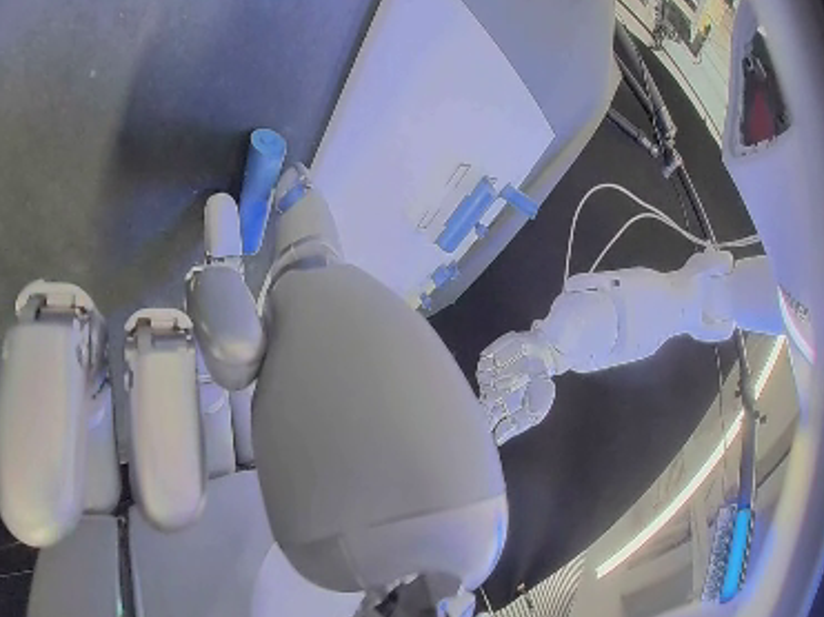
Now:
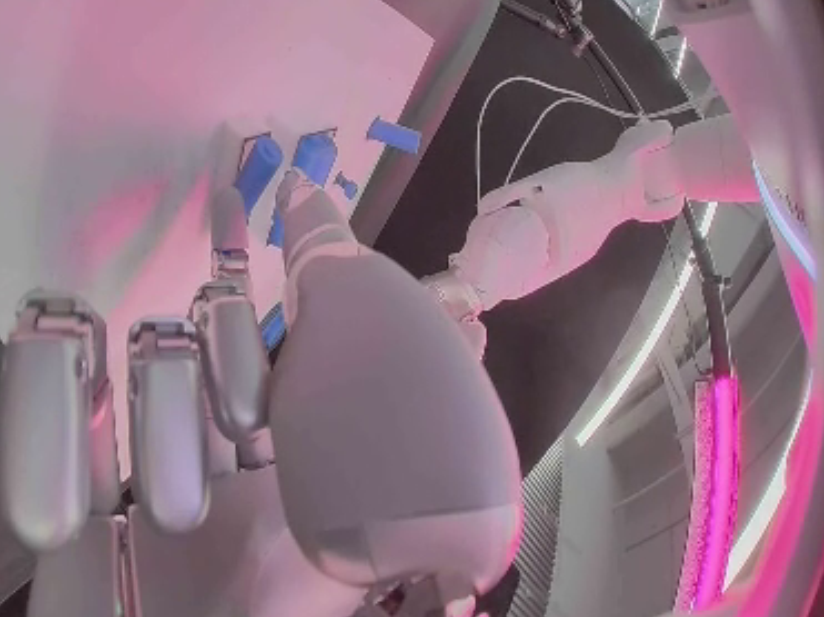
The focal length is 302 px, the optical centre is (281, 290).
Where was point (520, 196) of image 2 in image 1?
[600, 284]
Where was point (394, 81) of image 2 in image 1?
[526, 156]
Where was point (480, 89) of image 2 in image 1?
[580, 187]
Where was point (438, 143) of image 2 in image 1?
[540, 217]
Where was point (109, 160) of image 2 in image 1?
[410, 134]
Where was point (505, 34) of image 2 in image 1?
[606, 142]
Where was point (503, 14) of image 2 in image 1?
[607, 123]
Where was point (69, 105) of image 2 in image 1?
[416, 92]
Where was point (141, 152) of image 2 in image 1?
[420, 139]
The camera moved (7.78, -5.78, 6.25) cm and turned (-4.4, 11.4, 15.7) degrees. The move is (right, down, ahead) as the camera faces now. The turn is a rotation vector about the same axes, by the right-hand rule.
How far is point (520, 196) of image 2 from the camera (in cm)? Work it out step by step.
Match in image 1: (600, 284)
Lens distortion: too large to triangulate
Estimated depth ≈ 30.4 cm
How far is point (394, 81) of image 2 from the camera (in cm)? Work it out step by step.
Match in image 1: (526, 156)
Lens distortion: too large to triangulate
Estimated depth ≈ 24.3 cm
